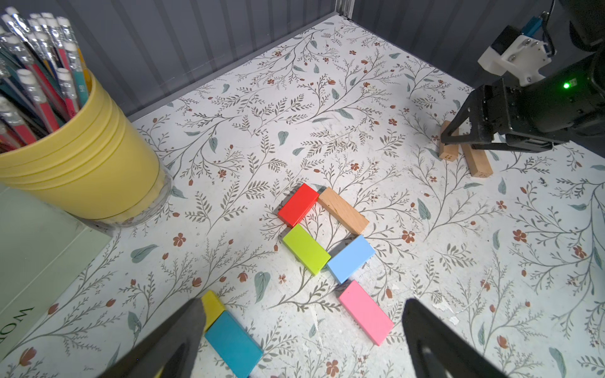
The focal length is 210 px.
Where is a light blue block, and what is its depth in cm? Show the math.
Location: (347, 261)
Edges: (333, 274), (368, 243)
Size in pixels = √((368 − 333)² + (274 − 243)²) = 47 px
True size ≈ 6.1 cm
Depth = focal length × true size / size in pixels = 210 × 6.1 / 47 = 27.3 cm
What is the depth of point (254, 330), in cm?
24.2
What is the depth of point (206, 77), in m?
0.468
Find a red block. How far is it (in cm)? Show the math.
Location: (303, 200)
Edges: (284, 222), (313, 189)
Size in pixels = √((313 − 284)² + (222 − 189)²) = 44 px
True size ≈ 6.1 cm
Depth = focal length × true size / size in pixels = 210 × 6.1 / 44 = 29.1 cm
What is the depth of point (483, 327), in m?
0.251
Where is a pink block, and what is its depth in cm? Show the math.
Location: (358, 302)
Edges: (356, 321), (376, 304)
Size in pixels = √((376 − 356)² + (321 − 304)²) = 26 px
True size ≈ 3.0 cm
Depth = focal length × true size / size in pixels = 210 × 3.0 / 26 = 24.2 cm
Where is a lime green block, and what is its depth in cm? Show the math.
Location: (299, 242)
Edges: (289, 232), (323, 266)
Size in pixels = √((323 − 289)² + (266 − 232)²) = 48 px
True size ≈ 5.9 cm
Depth = focal length × true size / size in pixels = 210 × 5.9 / 48 = 25.8 cm
